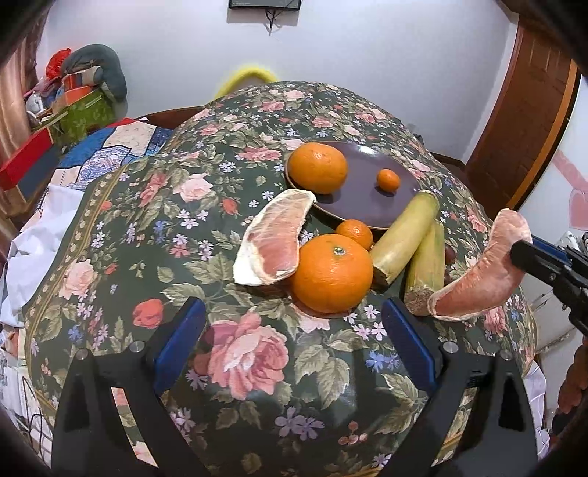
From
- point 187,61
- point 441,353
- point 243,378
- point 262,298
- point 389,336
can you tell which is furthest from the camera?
point 187,61

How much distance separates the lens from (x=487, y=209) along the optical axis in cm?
148.7

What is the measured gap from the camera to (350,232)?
0.196 meters

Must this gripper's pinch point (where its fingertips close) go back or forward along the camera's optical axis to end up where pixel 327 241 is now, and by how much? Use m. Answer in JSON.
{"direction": "forward", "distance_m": 0.035}

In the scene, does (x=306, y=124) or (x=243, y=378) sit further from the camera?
(x=306, y=124)

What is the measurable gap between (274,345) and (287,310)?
3.0 cm

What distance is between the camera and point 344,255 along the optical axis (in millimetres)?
157

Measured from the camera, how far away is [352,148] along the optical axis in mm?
341

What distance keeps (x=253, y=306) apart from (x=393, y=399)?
0.407ft

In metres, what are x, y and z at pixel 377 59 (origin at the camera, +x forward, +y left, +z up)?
(1.097, -0.557, 1.197)

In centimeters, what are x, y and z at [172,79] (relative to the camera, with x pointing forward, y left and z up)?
(101.6, 77.8, 100.1)

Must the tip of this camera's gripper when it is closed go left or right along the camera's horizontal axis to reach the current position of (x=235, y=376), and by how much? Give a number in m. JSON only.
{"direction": "left", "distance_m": 0.037}

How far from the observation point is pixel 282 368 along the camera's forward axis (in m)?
0.130

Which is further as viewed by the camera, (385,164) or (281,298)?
(385,164)

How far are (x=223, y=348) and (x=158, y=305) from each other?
0.059 m

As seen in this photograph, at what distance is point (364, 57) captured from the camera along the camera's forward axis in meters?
1.089

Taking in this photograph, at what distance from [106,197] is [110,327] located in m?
0.212

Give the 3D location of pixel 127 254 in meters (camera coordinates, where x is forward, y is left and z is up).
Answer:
(0.178, 0.165, -0.017)

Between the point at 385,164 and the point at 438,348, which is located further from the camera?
the point at 385,164

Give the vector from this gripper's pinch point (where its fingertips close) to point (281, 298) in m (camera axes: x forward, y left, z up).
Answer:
(0.037, 0.010, -0.012)

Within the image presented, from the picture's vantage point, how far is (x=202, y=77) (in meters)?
1.070

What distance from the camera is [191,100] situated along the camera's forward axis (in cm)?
117.5

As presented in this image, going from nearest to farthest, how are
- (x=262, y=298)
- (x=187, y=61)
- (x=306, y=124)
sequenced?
(x=262, y=298)
(x=306, y=124)
(x=187, y=61)

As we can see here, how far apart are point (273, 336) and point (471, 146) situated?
2565 mm

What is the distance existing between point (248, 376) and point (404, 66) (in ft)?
6.030

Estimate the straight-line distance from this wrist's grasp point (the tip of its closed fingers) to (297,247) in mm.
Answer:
43

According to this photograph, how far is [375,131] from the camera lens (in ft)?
1.571
